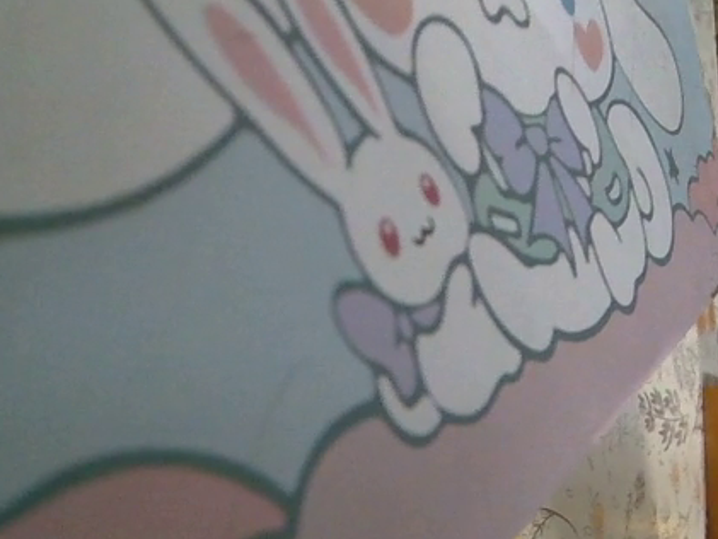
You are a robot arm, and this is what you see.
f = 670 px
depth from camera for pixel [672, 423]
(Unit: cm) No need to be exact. Roughly 40 centimeters.
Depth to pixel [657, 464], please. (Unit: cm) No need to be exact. Close to 37 centimeters.
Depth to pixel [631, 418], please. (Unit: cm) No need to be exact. Somewhere near 34 centimeters.
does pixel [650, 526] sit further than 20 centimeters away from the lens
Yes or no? Yes
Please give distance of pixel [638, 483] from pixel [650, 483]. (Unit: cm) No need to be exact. Around 2 centimeters.
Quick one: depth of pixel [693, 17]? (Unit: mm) It's about 557 millimeters away.
